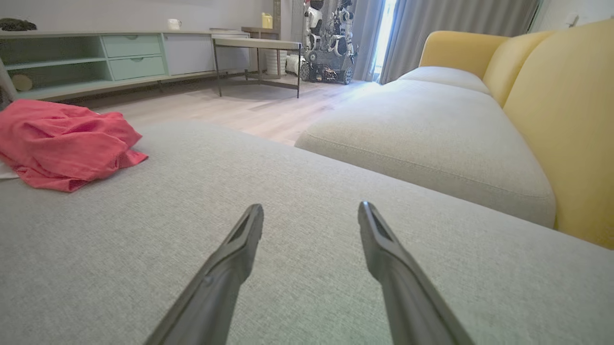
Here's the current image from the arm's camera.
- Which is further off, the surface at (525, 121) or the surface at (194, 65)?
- In terms of distance to the camera, between the surface at (525, 121) and the surface at (194, 65) the larger belongs to the surface at (194, 65).
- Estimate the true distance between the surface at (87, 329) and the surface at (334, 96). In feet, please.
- The direct distance between the surface at (87, 329) and the surface at (334, 96) works out to 8.5 feet.
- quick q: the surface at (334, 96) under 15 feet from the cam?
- yes
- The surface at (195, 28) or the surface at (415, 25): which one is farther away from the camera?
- Of the two, the surface at (195, 28) and the surface at (415, 25), the farther is the surface at (415, 25).
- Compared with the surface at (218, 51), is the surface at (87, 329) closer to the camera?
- yes
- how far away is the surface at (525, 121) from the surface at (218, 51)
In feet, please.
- The segment joining the surface at (218, 51) and the surface at (525, 121) has a length of 8.2 feet.
